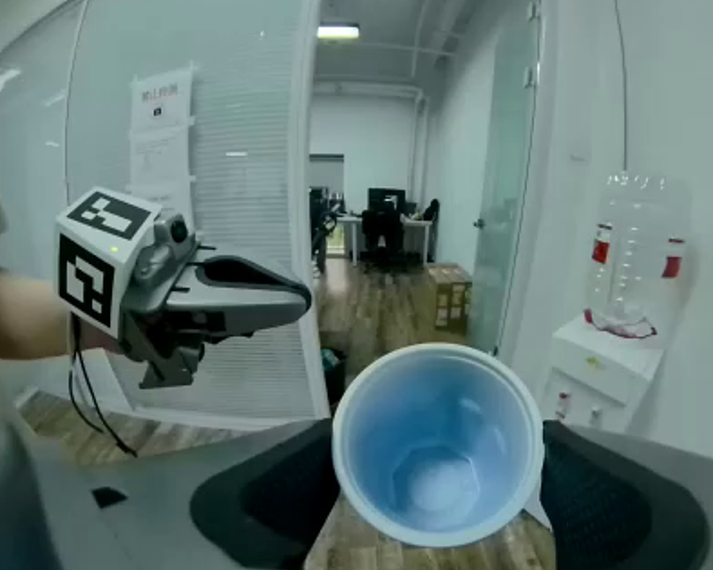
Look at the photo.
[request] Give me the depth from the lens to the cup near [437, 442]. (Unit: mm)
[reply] 99 mm from the camera.
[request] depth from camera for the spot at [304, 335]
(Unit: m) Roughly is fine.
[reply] It's about 1.20 m away.
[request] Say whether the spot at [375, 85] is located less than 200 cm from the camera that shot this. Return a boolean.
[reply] False
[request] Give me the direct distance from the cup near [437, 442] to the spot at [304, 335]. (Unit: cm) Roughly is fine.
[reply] Around 114 cm.
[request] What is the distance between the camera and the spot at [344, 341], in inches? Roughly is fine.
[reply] Depth: 89 in.
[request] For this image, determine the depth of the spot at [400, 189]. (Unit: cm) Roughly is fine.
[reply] Maybe 435 cm.
